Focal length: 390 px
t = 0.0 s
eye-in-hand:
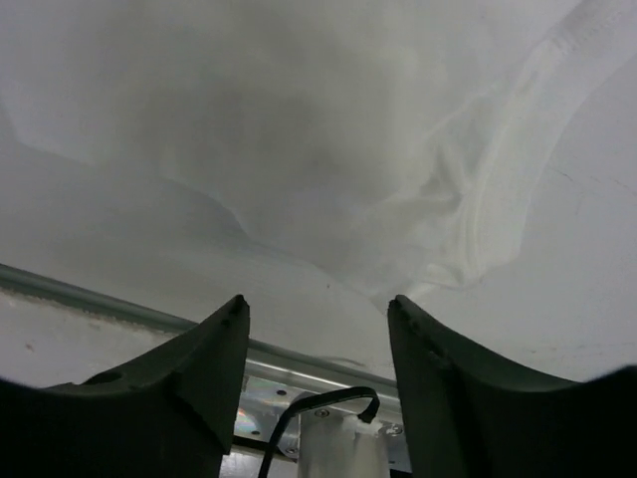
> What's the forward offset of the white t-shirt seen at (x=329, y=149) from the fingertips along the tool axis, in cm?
6.3 cm
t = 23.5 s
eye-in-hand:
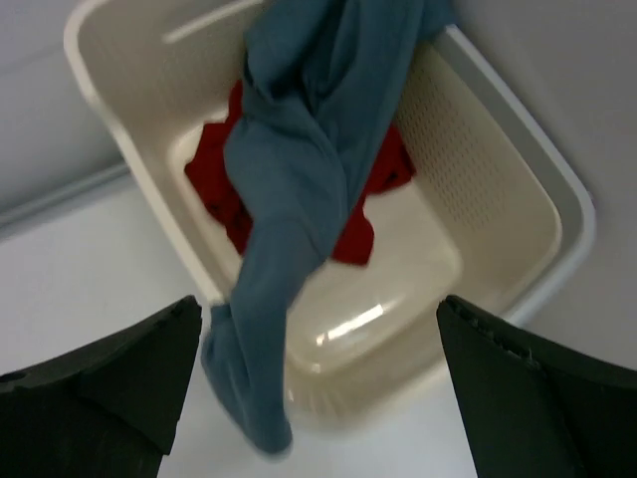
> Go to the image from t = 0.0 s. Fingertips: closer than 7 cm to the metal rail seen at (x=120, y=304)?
No
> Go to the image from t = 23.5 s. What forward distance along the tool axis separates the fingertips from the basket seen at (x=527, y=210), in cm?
15.6 cm
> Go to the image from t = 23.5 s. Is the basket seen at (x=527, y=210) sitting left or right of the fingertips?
Right
